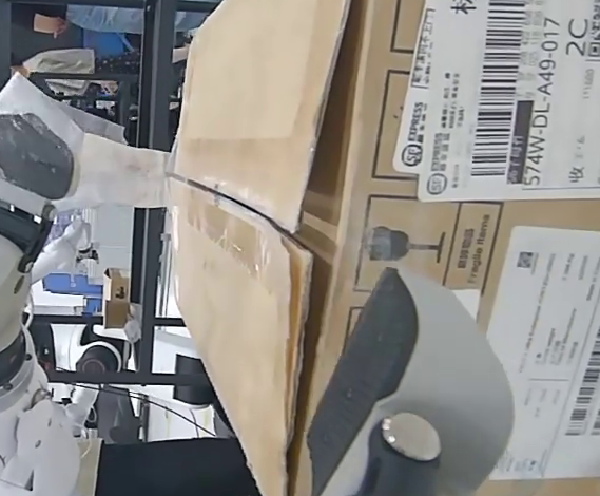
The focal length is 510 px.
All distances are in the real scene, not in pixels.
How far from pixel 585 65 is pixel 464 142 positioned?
0.05m

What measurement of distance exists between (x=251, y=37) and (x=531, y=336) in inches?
6.84

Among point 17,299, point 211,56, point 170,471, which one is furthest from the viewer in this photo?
point 170,471

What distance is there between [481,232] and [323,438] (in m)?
0.12

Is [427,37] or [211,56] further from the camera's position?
[211,56]

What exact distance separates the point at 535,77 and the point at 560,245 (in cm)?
6.0

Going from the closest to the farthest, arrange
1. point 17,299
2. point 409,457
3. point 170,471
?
1. point 409,457
2. point 17,299
3. point 170,471

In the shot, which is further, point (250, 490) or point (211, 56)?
point (250, 490)

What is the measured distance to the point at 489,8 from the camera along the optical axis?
177 millimetres

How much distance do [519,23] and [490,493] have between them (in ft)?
0.58

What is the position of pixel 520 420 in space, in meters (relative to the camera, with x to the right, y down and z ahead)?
(0.082, 0.068, 0.227)

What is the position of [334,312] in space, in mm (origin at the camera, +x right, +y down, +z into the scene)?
(11, 24, 187)

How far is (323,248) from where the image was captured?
188 mm

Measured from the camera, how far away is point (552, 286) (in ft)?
0.70

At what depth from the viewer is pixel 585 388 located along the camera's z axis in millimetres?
233

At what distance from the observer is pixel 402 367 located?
0.09 m

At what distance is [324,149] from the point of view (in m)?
0.19

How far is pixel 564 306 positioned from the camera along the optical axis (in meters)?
0.22

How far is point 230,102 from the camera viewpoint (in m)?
0.29

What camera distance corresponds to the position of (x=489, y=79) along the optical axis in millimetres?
184

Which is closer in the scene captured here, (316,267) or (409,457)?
(409,457)

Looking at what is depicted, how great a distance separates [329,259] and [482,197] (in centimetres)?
5.5

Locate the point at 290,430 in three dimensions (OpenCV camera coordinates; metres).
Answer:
(-0.004, 0.070, 0.201)
